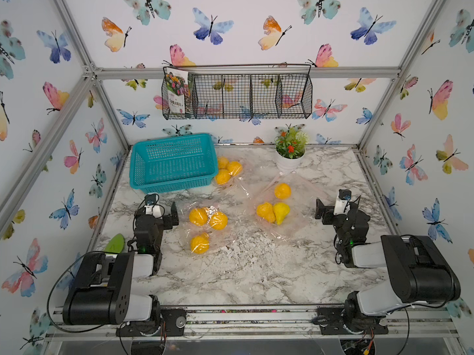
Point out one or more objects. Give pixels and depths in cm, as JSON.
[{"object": "clear bag of lemons front", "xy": [205, 225], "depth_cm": 90.4}, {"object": "white pot artificial plant", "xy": [290, 148], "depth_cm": 101.4}]
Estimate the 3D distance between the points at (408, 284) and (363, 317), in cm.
25.9
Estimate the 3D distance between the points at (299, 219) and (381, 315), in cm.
39.5
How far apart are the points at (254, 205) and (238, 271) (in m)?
0.264
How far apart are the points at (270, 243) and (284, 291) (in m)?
0.170
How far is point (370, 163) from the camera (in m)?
1.213
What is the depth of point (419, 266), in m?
0.476
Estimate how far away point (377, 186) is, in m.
1.142
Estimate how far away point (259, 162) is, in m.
1.168
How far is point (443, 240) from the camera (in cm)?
77.6
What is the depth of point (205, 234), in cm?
90.3
